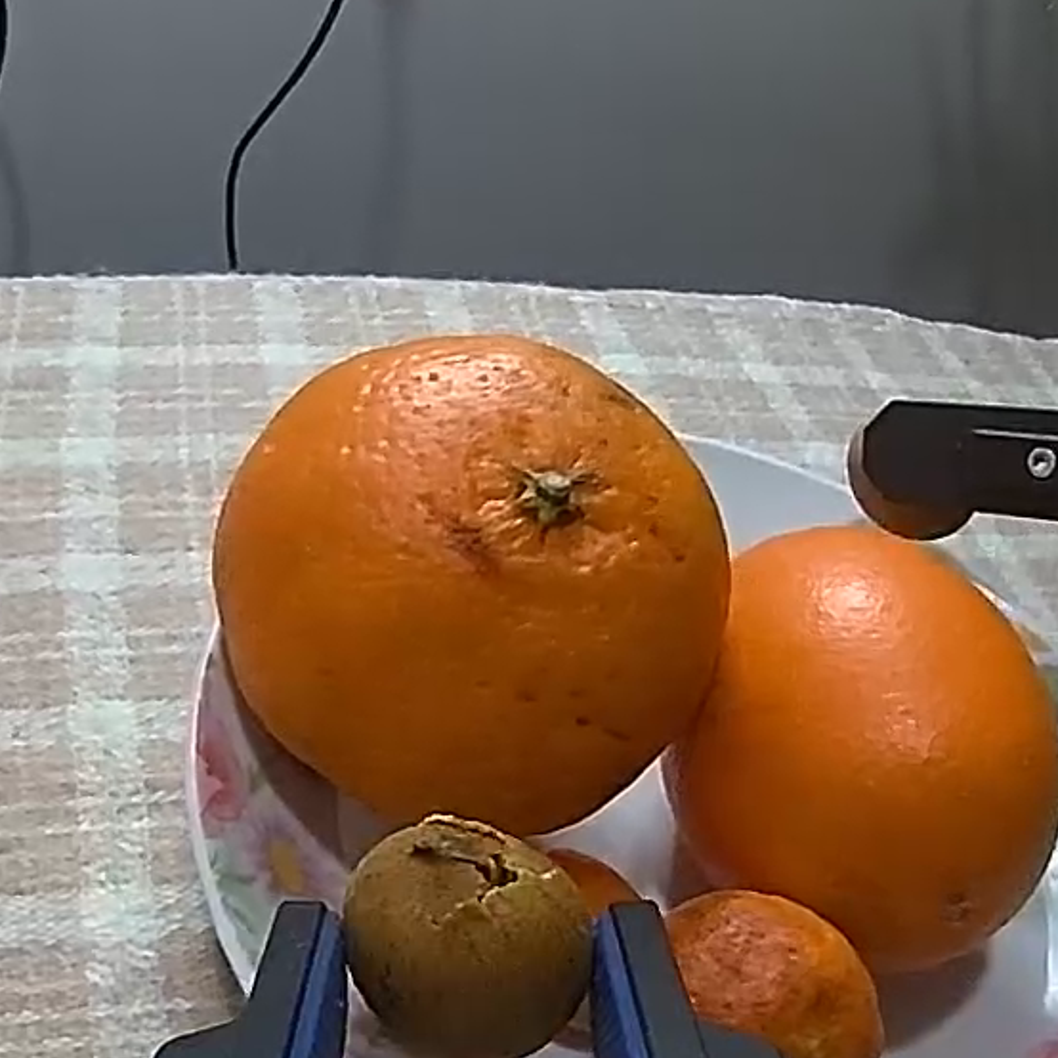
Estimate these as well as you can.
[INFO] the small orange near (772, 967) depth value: 5.7 inches
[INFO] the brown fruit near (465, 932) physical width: 1.0 inches
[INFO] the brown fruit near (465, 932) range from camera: 4.5 inches
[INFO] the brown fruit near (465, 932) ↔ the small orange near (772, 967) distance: 2.0 inches
